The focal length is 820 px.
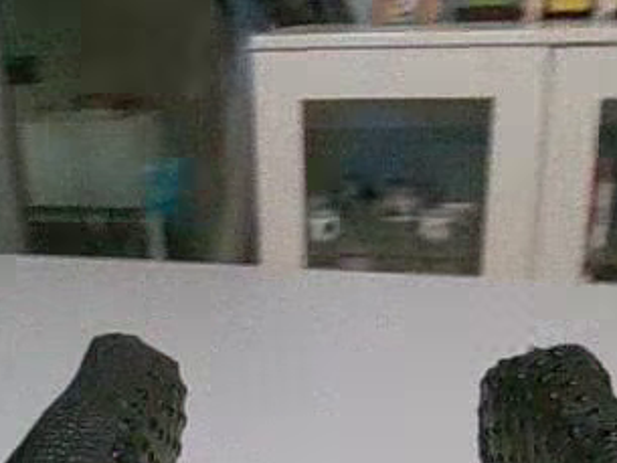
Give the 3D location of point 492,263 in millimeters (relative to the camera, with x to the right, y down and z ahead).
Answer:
(241, 44, 1092)

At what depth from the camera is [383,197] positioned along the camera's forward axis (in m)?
1.118

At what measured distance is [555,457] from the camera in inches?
3.28

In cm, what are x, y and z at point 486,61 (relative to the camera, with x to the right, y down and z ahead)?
(21.4, -20.4, 102.8)

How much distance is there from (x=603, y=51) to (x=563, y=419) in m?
1.007

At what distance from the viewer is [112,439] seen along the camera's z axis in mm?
73

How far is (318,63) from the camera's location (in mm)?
1050

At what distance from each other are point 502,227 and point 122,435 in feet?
3.409

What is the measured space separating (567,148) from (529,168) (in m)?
0.051

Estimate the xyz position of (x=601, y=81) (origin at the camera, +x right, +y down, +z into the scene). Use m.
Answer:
(0.350, -0.177, 1.016)

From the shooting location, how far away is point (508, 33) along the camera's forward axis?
3.366 feet

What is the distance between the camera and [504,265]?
3.575ft

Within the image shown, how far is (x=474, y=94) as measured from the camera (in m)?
1.039

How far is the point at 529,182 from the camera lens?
1057 mm

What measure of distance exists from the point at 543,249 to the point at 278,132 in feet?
1.230

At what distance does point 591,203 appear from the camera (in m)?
1.057
